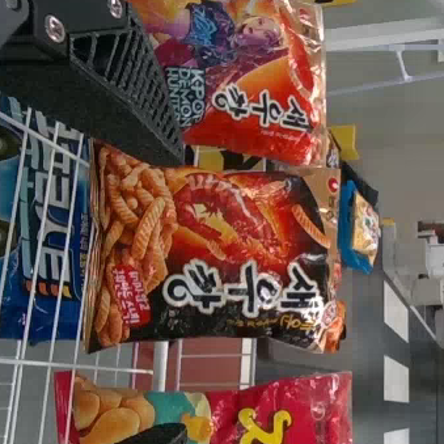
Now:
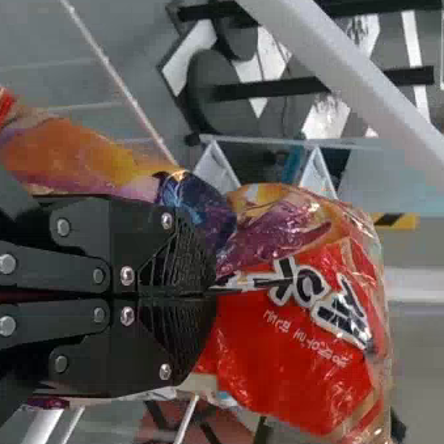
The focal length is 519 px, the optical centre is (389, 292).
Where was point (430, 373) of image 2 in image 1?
[391, 143]
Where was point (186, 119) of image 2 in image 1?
out of view
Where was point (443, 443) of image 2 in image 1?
[410, 207]
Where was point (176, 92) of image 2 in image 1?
out of view
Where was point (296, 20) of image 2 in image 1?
out of view
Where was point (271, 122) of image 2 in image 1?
out of view
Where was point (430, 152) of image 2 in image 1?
out of view
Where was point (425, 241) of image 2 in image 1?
[368, 14]
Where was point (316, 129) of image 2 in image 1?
out of view
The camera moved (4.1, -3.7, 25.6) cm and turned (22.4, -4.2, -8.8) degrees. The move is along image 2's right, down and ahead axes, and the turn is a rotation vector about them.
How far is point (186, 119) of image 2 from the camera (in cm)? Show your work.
Same point in image 1: out of view, so can't triangulate
Depth by eye ≈ 189.7 cm
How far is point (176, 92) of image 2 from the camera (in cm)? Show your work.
Same point in image 1: out of view, so can't triangulate
Depth by eye ≈ 182.4 cm
